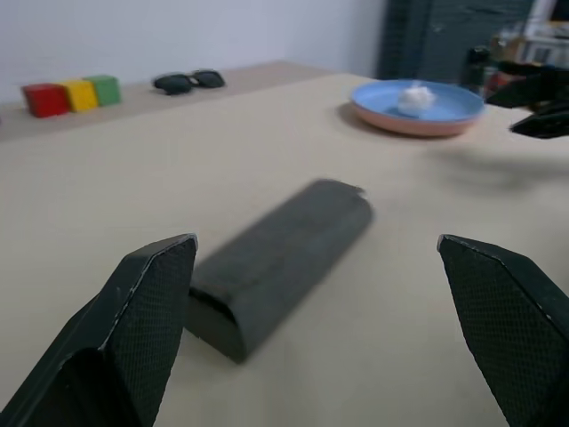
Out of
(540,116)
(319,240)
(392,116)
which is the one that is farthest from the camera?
(392,116)

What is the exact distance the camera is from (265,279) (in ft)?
0.61

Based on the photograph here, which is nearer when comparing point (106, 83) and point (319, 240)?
point (319, 240)

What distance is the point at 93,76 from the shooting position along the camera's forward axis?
552 millimetres

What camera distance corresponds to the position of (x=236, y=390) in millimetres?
161

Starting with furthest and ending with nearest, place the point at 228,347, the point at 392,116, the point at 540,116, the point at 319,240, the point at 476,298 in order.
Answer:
the point at 392,116
the point at 540,116
the point at 319,240
the point at 228,347
the point at 476,298

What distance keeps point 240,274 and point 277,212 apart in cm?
7.1

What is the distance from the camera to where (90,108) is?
1.751 ft

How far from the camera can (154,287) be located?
0.238ft

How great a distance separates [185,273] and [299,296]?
0.399 feet

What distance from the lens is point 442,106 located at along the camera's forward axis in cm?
53.9

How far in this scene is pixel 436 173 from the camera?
0.37m

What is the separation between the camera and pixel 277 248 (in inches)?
7.92

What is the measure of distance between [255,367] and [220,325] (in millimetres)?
28

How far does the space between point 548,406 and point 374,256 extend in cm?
19.0

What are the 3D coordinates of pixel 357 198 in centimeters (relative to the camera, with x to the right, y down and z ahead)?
(5.4, -1.2, 25.9)

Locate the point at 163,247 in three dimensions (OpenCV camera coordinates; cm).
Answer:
(-2.9, 0.8, 8.2)

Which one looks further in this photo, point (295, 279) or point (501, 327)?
point (295, 279)

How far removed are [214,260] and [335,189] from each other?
0.12 m

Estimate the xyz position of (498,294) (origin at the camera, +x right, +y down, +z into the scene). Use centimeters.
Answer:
(4.5, 1.7, 7.3)

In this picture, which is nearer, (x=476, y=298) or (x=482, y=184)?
(x=476, y=298)

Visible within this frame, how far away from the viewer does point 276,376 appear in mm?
168

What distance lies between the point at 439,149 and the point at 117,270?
434 millimetres
